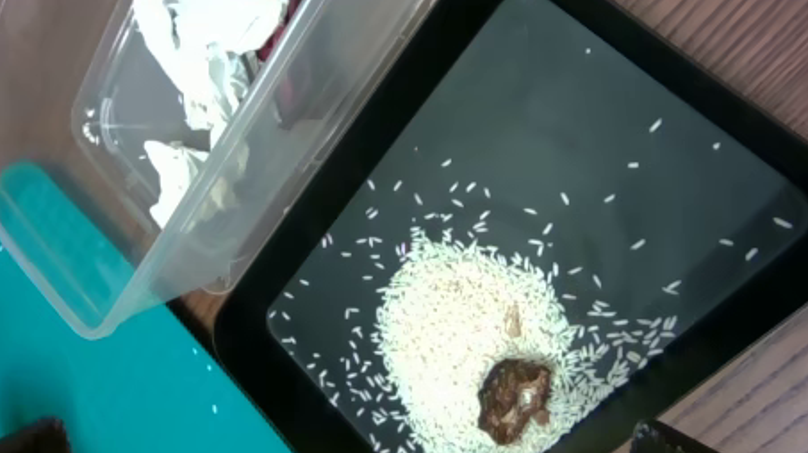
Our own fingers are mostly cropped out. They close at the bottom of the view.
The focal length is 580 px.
**How much approach distance remains between the fingertips and the black tray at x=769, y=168 (mm)?**
~158 mm

**Exercise: find the lateral displacement from the fingertips to the black tray. In mm, please.**
right: 175 mm

